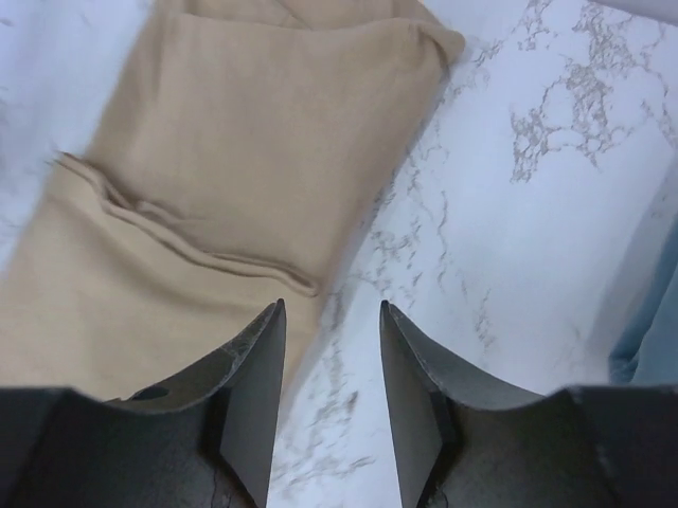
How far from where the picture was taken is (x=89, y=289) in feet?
0.957

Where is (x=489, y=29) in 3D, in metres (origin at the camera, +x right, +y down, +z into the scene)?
(0.109, -0.161, 0.293)

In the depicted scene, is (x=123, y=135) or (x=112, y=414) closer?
(x=112, y=414)

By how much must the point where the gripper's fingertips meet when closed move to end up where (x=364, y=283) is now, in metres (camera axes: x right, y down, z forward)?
(0.021, -0.002, 0.135)

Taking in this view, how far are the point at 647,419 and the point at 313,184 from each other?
265 mm

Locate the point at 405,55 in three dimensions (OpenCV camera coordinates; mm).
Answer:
(49, -143, 294)

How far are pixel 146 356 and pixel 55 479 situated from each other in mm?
273

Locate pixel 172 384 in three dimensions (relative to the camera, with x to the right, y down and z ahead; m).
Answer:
(-0.032, 0.025, 0.079)

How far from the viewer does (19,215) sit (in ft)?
1.085

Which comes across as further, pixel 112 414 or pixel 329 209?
pixel 329 209

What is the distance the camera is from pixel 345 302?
11.18 inches

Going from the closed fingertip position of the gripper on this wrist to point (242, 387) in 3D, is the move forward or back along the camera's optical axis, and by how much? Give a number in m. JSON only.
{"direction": "back", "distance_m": 0.068}

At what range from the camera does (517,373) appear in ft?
0.861

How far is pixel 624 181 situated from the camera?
0.267 meters

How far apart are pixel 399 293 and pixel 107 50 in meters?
0.308

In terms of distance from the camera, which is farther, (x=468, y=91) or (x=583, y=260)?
(x=468, y=91)

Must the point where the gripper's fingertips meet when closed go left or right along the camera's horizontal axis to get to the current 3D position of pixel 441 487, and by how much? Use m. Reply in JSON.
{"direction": "right", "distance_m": 0.019}

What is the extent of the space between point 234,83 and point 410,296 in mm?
208

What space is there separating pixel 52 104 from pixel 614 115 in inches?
16.81

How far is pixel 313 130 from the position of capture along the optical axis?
29.8 cm

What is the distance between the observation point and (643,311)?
22.7cm

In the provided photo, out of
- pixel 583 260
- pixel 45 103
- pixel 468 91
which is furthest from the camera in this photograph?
pixel 45 103

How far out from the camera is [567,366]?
25.9 cm

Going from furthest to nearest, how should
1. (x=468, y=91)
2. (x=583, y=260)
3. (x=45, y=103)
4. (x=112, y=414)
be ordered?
(x=45, y=103) → (x=468, y=91) → (x=583, y=260) → (x=112, y=414)

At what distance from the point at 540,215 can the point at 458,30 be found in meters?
0.146

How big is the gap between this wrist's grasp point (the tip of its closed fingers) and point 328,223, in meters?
0.131

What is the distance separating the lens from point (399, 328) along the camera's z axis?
4.56 inches
